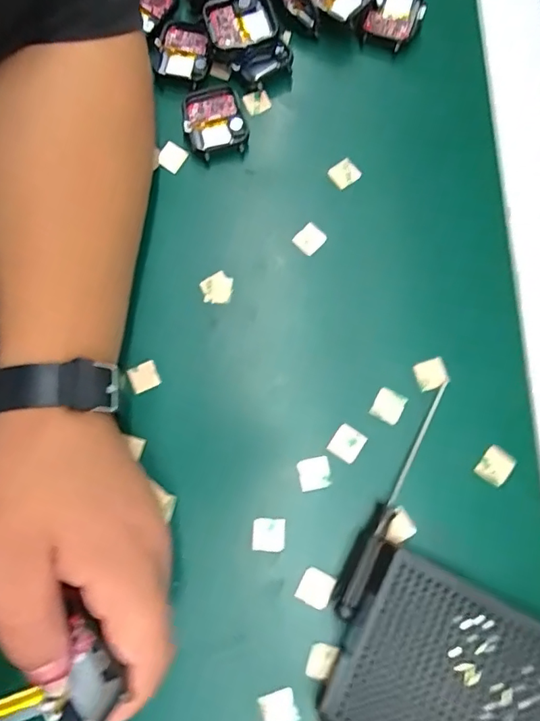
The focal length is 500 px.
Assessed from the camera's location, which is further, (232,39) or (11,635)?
(232,39)

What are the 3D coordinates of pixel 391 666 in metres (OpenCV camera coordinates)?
(0.057, 0.146, 0.252)

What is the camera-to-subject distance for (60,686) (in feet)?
0.676

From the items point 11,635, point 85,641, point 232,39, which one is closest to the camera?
point 11,635

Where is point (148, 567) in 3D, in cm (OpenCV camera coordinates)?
(-5.0, 8.4, 20.6)

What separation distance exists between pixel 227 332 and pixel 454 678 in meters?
0.276

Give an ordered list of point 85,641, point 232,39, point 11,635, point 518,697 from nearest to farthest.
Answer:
point 11,635, point 85,641, point 518,697, point 232,39

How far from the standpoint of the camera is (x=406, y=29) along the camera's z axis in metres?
0.313

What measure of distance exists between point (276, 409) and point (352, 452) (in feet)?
0.526

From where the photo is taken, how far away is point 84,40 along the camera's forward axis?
23.0cm

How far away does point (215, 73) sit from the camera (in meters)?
0.318

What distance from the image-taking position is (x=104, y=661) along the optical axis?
20.2 centimetres

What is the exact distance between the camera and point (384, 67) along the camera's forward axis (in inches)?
12.82

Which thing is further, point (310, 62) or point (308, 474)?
point (310, 62)

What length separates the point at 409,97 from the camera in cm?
33.3

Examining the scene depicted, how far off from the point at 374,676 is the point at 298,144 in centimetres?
32.6

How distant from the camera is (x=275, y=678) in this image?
262mm

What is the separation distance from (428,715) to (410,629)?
3.7 cm

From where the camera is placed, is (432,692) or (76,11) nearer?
(76,11)

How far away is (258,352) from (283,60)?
8.83 inches

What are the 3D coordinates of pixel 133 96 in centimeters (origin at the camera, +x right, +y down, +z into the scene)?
(-7.7, -14.9, 26.7)

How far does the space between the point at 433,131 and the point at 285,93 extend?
0.106m

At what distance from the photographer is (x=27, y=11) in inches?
8.00
